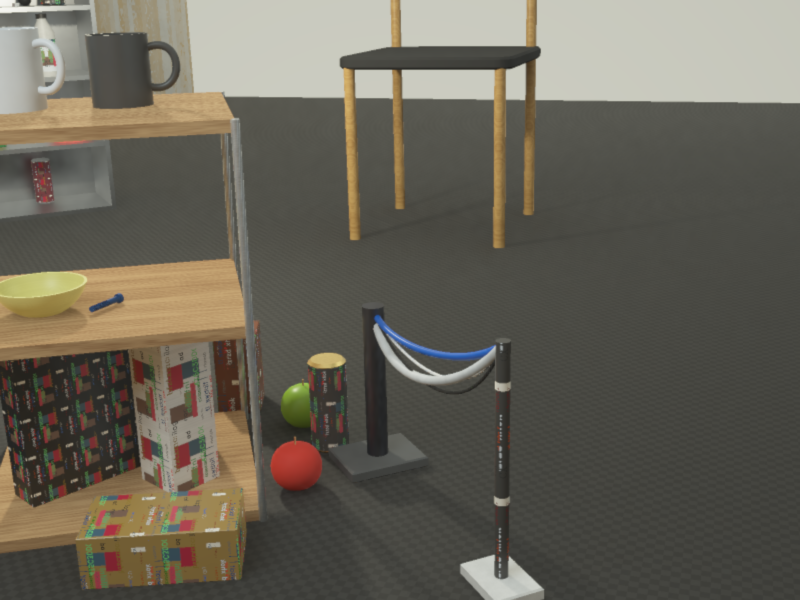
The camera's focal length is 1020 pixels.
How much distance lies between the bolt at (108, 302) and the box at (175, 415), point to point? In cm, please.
16

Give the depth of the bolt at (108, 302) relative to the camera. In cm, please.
126

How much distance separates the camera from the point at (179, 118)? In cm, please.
113

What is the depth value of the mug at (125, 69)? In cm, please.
122

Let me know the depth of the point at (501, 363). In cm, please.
102

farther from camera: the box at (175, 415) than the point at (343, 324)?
No

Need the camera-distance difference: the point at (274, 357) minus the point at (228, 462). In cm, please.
43

